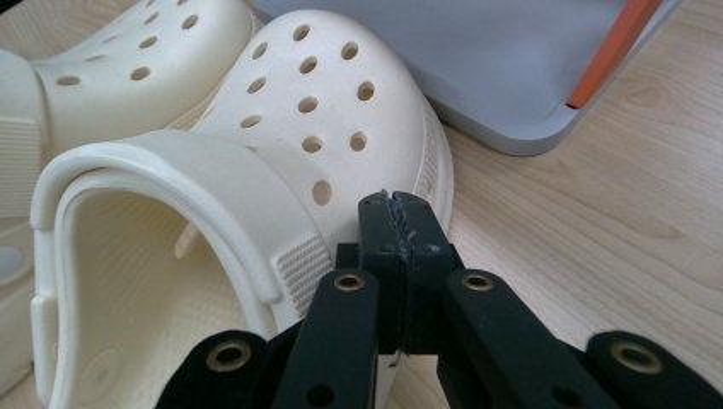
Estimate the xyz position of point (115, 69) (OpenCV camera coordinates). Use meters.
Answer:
(-0.112, -0.062, 0.167)

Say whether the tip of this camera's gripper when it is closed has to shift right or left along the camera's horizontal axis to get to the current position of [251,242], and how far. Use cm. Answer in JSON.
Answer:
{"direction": "left", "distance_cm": 3.2}

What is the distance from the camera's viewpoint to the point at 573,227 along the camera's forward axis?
0.517 ft

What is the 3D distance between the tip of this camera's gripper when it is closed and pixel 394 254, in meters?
0.035

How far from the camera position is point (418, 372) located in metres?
0.143

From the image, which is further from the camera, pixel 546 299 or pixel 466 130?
pixel 466 130

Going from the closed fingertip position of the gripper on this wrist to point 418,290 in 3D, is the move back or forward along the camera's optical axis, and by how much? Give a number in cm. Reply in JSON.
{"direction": "back", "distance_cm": 3.5}

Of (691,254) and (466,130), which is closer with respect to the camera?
(691,254)

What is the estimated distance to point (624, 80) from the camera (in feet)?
0.614

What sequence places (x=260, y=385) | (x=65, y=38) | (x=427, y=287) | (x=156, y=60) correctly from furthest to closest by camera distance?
(x=65, y=38), (x=156, y=60), (x=427, y=287), (x=260, y=385)

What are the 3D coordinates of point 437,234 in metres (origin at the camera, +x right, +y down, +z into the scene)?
(0.017, 0.007, 0.083)

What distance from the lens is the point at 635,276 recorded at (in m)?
0.144

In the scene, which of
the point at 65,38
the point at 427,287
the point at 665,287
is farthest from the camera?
the point at 65,38

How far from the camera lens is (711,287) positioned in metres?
0.137

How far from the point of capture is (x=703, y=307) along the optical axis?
0.134 meters

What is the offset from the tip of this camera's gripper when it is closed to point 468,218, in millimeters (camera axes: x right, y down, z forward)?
(40, 0, 57)

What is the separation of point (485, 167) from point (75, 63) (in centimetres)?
19.3

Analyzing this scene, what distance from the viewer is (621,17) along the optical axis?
0.148m

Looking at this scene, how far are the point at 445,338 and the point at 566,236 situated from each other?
0.355ft

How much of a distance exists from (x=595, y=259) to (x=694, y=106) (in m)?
0.095

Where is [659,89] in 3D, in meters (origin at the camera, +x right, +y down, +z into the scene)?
(0.147, -0.057, 0.181)

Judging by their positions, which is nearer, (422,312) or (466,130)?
(422,312)

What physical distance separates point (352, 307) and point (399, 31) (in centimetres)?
20.4

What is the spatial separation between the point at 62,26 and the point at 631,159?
1.498 feet

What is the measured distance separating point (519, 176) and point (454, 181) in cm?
3.0

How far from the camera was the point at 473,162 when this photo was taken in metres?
0.183

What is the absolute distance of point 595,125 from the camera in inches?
7.04
